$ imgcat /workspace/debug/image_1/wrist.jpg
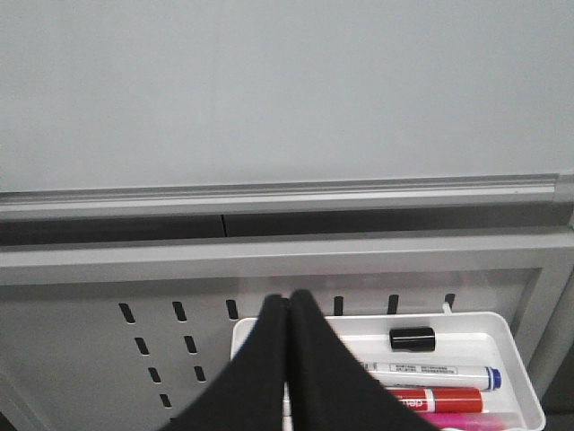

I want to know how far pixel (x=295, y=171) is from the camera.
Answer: approx. 24.8 centimeters
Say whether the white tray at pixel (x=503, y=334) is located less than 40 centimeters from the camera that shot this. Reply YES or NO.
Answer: YES
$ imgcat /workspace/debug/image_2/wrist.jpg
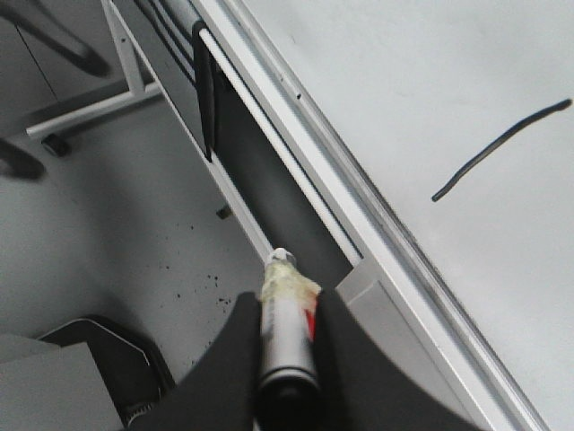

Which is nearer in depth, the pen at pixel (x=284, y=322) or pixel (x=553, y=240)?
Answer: the pen at pixel (x=284, y=322)
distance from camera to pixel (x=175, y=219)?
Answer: approx. 117.0 centimeters
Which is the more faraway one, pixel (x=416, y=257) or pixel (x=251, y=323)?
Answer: pixel (x=416, y=257)
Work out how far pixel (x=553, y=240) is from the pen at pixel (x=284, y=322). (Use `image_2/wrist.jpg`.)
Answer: approx. 13.0 centimeters
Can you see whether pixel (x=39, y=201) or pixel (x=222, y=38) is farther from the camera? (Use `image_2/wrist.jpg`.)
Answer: pixel (x=39, y=201)
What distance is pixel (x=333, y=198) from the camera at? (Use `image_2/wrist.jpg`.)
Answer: approx. 34.0 centimeters
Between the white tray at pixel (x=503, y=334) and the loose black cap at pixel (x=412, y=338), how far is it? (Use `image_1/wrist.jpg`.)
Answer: approx. 6.3 centimeters
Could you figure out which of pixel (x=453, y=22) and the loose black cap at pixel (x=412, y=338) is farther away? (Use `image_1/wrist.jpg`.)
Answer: the loose black cap at pixel (x=412, y=338)
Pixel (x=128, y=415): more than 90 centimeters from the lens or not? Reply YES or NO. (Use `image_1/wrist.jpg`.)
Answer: NO
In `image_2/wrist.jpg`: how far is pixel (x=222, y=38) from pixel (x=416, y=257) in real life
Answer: approx. 26.1 centimeters
